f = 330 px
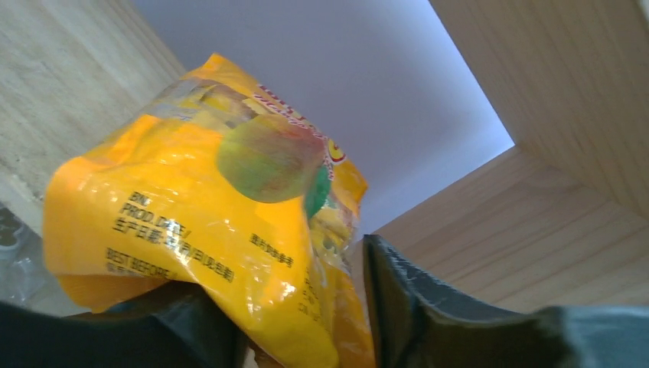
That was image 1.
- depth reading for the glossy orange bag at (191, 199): 9 cm
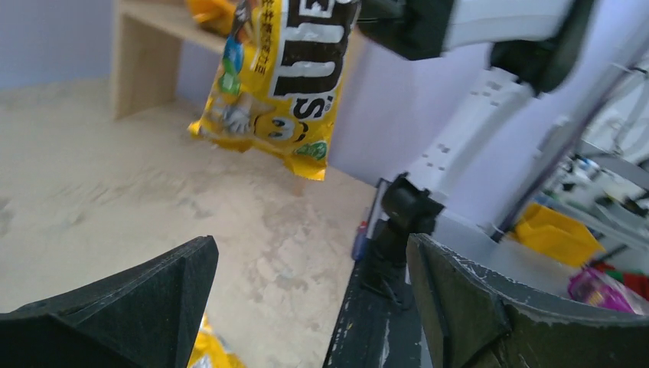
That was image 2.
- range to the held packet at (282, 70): 10 cm
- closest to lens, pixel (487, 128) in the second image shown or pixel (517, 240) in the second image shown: pixel (487, 128) in the second image shown
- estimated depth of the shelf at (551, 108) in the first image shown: 19 cm
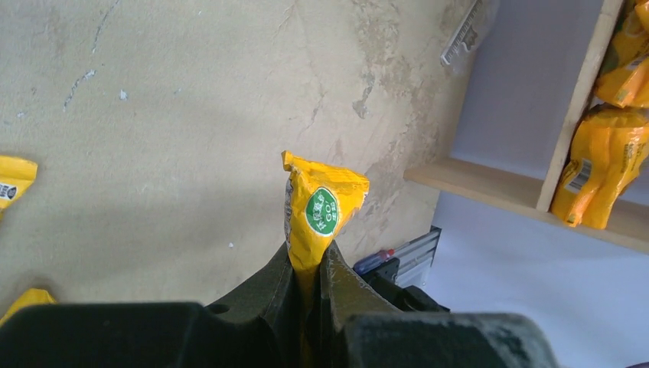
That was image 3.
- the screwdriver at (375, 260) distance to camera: 55 cm
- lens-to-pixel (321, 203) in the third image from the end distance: 14 cm
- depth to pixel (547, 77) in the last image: 59 cm
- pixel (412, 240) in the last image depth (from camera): 69 cm
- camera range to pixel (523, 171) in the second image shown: 73 cm
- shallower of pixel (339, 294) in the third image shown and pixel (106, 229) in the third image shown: pixel (339, 294) in the third image shown
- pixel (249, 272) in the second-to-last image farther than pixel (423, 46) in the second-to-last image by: 17 cm
